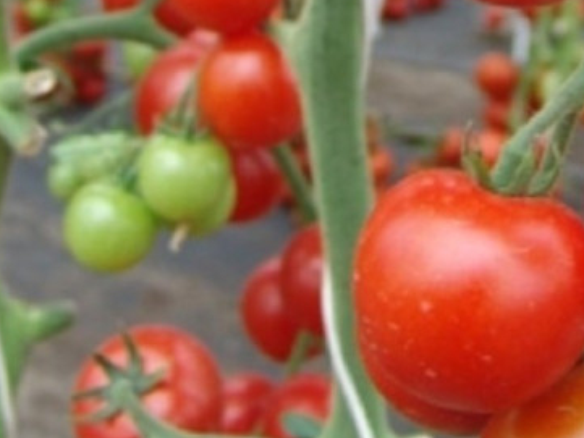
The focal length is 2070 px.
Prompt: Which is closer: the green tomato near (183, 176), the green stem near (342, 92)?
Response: the green stem

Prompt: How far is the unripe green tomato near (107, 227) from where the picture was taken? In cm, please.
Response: around 53.4 cm

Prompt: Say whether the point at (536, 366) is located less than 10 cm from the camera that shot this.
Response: no

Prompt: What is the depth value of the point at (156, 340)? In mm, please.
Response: around 502 mm

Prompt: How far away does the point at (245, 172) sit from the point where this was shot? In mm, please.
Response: around 558 mm

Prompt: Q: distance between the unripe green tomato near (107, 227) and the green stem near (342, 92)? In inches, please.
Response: around 5.2 in

